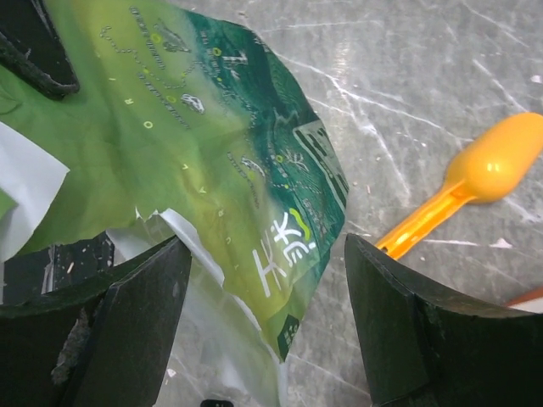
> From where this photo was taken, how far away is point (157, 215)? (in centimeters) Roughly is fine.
In camera coordinates, point (157, 215) has a depth of 12 cm.
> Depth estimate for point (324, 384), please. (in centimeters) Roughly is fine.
The distance from the camera to point (324, 384) is 36 cm.
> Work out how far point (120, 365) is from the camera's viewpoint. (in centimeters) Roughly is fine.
From the viewpoint of this photo, point (120, 365) is 9 cm away.
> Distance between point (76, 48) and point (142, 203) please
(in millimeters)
The Euclidean distance from point (76, 48) to point (142, 203) measures 59 mm.
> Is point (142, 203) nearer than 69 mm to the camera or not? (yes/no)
No.
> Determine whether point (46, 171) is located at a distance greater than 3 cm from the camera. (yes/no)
Yes.
